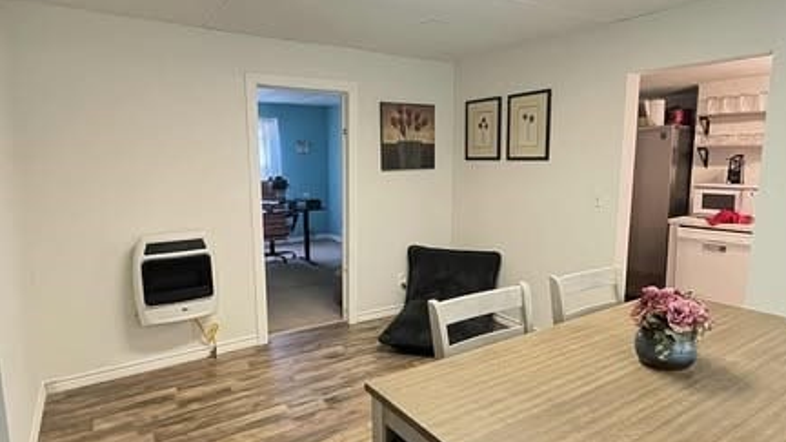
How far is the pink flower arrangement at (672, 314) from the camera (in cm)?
141.7
